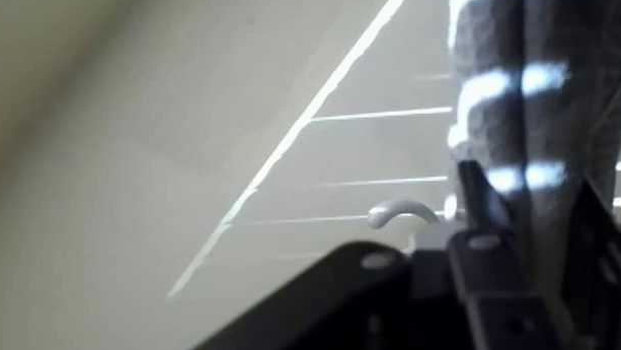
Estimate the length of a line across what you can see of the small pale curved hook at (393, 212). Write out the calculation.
True size ≈ 3.0 cm
Endpoints: (367, 215), (431, 210)
Apparent size = √((431 - 367)² + (215 - 210)²) = 64 px
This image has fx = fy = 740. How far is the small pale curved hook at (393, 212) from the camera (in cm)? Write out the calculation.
Distance from the camera = focal length · true size / apparent size = 740 · 3.0 / 64 = 34.7 cm
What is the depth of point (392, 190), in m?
0.355
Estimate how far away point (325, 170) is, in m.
0.362
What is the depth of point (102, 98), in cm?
38.3
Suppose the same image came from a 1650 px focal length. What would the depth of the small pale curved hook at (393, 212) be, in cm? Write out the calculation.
Distance from the camera = focal length · true size / apparent size = 1650 · 3.0 / 64 = 77.3 cm
